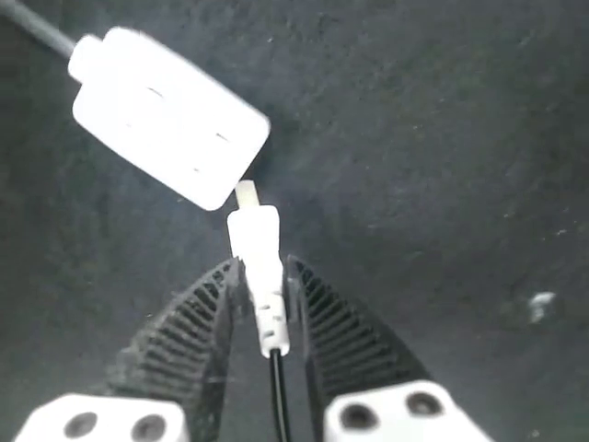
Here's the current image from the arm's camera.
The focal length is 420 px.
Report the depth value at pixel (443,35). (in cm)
Close to 12.5 cm.
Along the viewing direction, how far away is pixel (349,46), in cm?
12.5 cm from the camera.
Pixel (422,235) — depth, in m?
It's about 0.146 m away.
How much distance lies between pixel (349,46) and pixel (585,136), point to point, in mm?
approx 83 mm
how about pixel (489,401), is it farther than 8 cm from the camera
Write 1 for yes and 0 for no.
1
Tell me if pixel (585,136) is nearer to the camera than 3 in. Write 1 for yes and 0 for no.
0
